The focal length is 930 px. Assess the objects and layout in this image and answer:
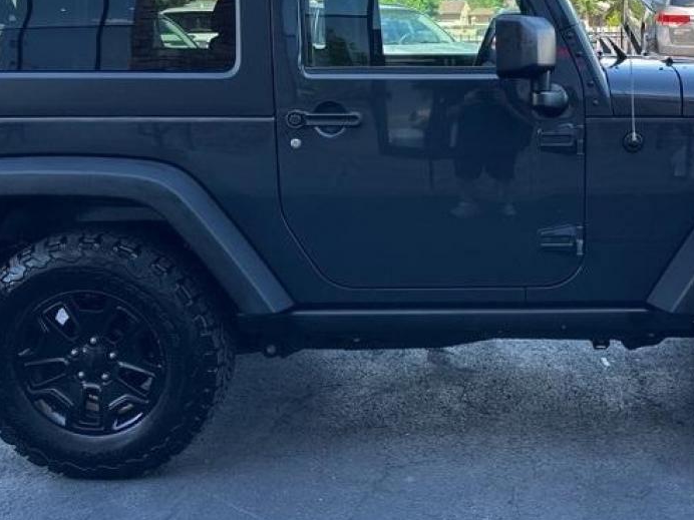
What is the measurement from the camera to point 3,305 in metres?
3.32

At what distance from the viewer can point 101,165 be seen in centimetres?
320

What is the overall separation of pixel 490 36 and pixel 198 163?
107 cm

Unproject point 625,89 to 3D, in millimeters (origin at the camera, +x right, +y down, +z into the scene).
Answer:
(939, -576, 3024)

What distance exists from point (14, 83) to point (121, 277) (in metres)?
0.74

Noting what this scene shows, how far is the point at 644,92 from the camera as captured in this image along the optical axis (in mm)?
3006

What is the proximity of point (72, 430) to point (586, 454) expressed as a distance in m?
1.86

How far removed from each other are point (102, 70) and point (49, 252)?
2.12 feet

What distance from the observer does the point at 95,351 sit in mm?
3422

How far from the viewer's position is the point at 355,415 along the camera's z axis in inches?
154

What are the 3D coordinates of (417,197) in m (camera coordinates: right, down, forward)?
(0.24, -0.21, 3.13)

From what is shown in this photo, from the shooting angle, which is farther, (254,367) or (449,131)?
(254,367)

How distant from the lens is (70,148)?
3235 millimetres

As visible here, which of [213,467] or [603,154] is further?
[213,467]

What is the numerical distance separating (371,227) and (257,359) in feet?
5.40

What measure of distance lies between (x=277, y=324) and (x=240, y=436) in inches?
27.3

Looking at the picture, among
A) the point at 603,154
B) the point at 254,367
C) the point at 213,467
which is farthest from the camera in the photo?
the point at 254,367

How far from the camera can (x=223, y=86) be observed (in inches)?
124

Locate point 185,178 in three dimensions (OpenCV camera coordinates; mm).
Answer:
(-534, -276, 3189)

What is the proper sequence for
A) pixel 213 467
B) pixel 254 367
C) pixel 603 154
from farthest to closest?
pixel 254 367 > pixel 213 467 > pixel 603 154

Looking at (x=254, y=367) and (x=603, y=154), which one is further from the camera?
(x=254, y=367)

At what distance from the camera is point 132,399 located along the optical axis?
3.43m

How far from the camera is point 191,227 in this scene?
3140 millimetres
